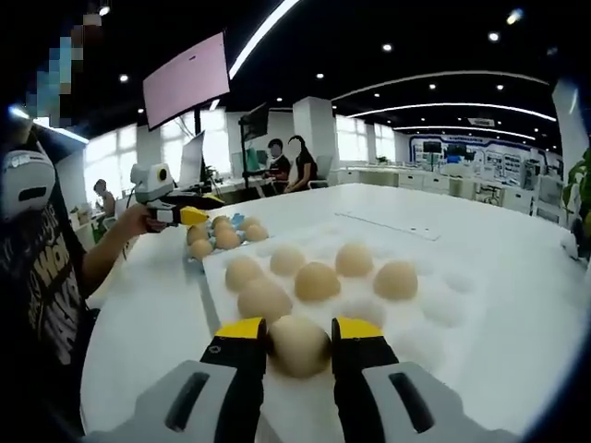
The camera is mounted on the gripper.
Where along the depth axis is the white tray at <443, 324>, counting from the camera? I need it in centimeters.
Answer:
Estimated at 10.6 cm.
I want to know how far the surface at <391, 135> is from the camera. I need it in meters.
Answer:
It's 5.944 m away.
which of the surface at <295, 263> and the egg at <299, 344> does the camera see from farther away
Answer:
The surface at <295, 263> is deeper.
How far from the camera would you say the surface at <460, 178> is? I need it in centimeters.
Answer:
Looks like 188.2 cm.
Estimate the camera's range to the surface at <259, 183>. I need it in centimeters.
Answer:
About 224.5 cm.
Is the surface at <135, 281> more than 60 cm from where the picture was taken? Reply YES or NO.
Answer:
NO
